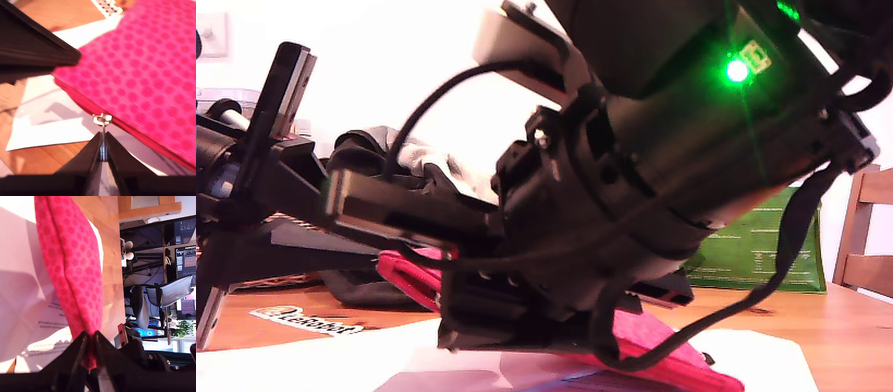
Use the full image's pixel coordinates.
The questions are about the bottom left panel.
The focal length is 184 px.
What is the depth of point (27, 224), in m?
0.200
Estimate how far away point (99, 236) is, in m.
0.393
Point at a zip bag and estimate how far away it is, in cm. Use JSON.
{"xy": [73, 274], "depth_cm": 12.3}
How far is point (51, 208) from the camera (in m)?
0.116
